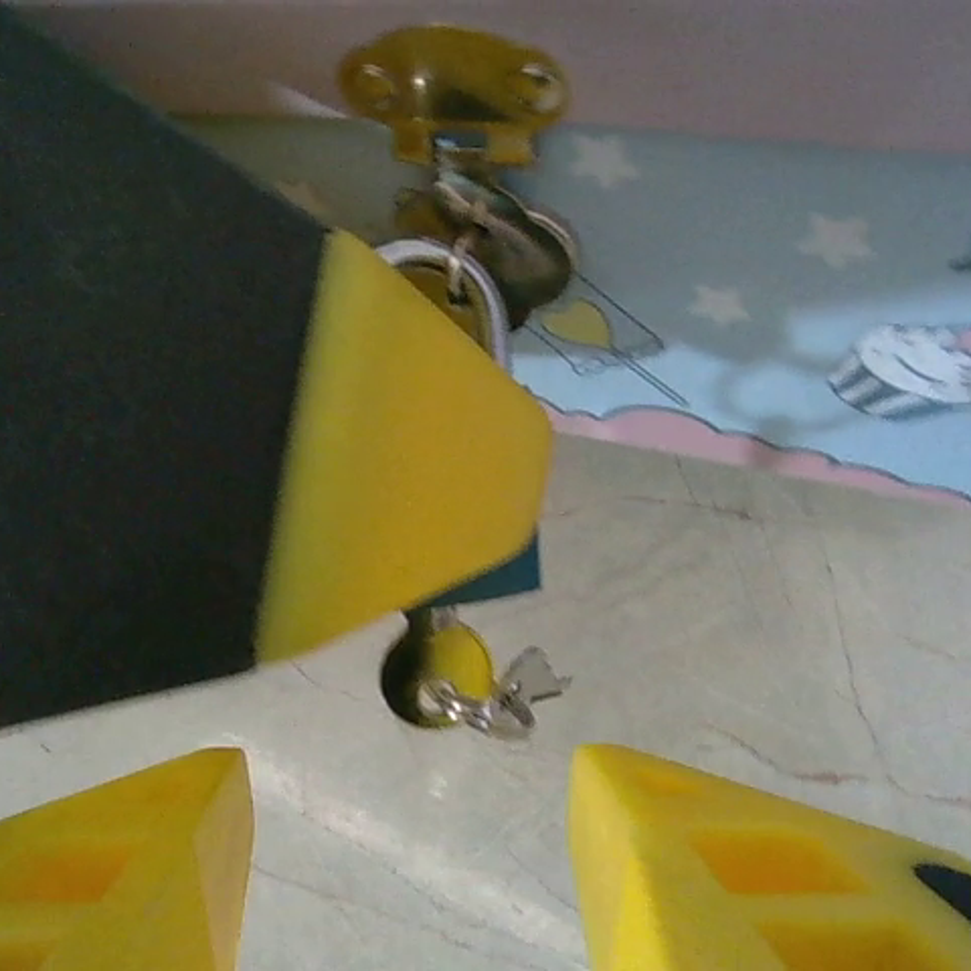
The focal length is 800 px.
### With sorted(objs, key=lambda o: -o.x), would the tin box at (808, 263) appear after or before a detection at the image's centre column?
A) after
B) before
B

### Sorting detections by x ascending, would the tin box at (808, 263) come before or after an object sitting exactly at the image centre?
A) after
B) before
A

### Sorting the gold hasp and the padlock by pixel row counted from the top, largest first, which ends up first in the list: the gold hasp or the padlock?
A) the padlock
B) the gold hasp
A

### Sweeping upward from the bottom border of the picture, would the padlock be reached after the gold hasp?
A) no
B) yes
A

